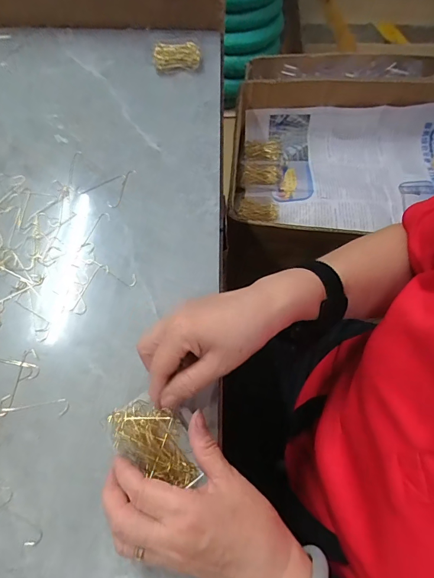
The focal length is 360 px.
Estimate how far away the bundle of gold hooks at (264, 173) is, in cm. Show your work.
Edge pixels: (242, 172), (281, 174)
Physical size ≈ 8.1 cm
Apparent size = √((281 - 242)² + (174 - 172)²) = 39 px
Distance = focal length · physical size / apparent size = 360 · 8.1 / 39 = 74.8 cm
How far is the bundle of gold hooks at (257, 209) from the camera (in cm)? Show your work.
Edge pixels: (236, 208), (278, 211)
Physical size ≈ 8.0 cm
Apparent size = √((278 - 236)² + (211 - 208)²) = 42 px
Distance = focal length · physical size / apparent size = 360 · 8.0 / 42 = 68.6 cm
